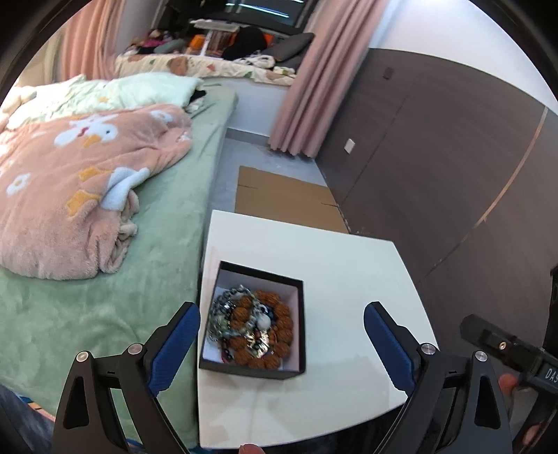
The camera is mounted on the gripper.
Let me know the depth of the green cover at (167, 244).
29.4 cm

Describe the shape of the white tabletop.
Flat and rectangular

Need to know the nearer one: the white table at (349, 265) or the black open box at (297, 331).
the black open box

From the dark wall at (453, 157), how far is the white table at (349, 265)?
70.9 cm

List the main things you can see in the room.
Bed, blanket, pillow, curtains, white table, open box of beads, cardboard, dark wall, gripper fingers

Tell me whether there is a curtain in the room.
Yes, a pink curtain hangs by the window.

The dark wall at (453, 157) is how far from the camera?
60.0 cm

